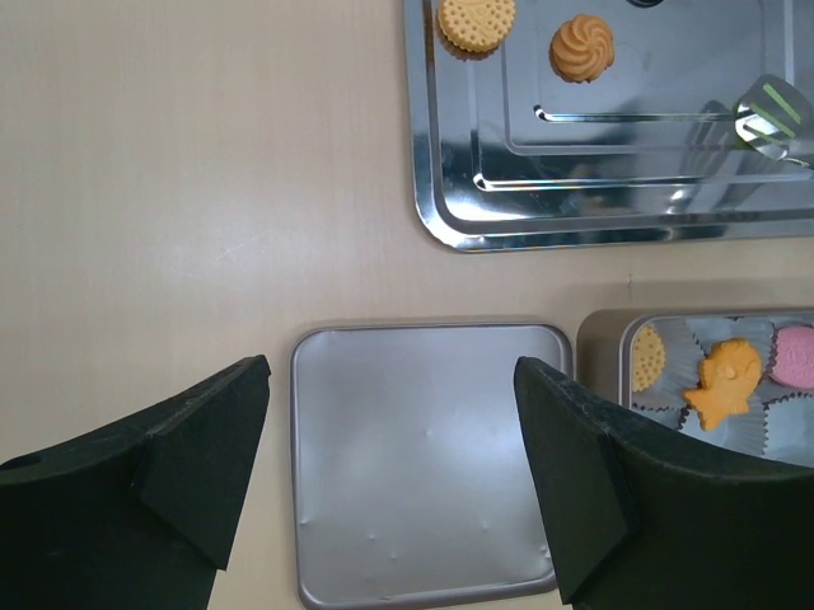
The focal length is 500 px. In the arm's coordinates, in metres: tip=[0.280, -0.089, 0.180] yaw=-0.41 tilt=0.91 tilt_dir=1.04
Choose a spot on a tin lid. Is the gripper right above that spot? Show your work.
Tin lid: pixel (416, 511)
Where the gripper would land: (361, 341)
Gap right in the image ≈ 0.035 m
Gap up in the image ≈ -0.113 m
Image right, in the arm's axes = (cos(yaw), sin(yaw)) = (cos(-0.41), sin(-0.41)) = (0.917, -0.399)
Image up, in the arm's axes = (-sin(yaw), cos(yaw)) = (0.399, 0.917)
Move = gap right × image right + gap up × image up = 0.035 × (0.917, -0.399) + (-0.113) × (0.399, 0.917) = (-0.013, -0.118) m
Goal = tip + move = (0.280, -0.089) + (-0.013, -0.118) = (0.267, -0.207) m
Distance to move = √((-0.013)² + (-0.118)²) = 0.119 m
Lined up (within 0.02 m)? 0.119 ≥ 0.02, so no
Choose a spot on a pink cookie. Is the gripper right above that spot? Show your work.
Pink cookie: pixel (793, 371)
Where the gripper would land: (361, 341)
Gap right in the image ≈ 0.294 m
Gap up in the image ≈ -0.026 m
Image right, in the arm's axes = (cos(yaw), sin(yaw)) = (cos(-0.41), sin(-0.41)) = (0.917, -0.399)
Image up, in the arm's axes = (-sin(yaw), cos(yaw)) = (0.399, 0.917)
Move = gap right × image right + gap up × image up = 0.294 × (0.917, -0.399) + (-0.026) × (0.399, 0.917) = (0.259, -0.141) m
Goal = tip + move = (0.280, -0.089) + (0.259, -0.141) = (0.539, -0.230) m
Distance to move = √(0.259² + (-0.141)²) = 0.295 m
Lined up (within 0.02 m)? 0.295 ≥ 0.02, so no
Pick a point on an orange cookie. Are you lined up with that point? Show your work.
Orange cookie: pixel (733, 369)
Where the gripper would land: (361, 341)
Gap right in the image ≈ 0.233 m
Gap up in the image ≈ -0.021 m
Image right, in the arm's axes = (cos(yaw), sin(yaw)) = (cos(-0.41), sin(-0.41)) = (0.917, -0.399)
Image up, in the arm's axes = (-sin(yaw), cos(yaw)) = (0.399, 0.917)
Move = gap right × image right + gap up × image up = 0.233 × (0.917, -0.399) + (-0.021) × (0.399, 0.917) = (0.205, -0.112) m
Goal = tip + move = (0.280, -0.089) + (0.205, -0.112) = (0.485, -0.201) m
Distance to move = √(0.205² + (-0.112)²) = 0.234 m
Lined up (within 0.02 m)? 0.234 ≥ 0.02, so no
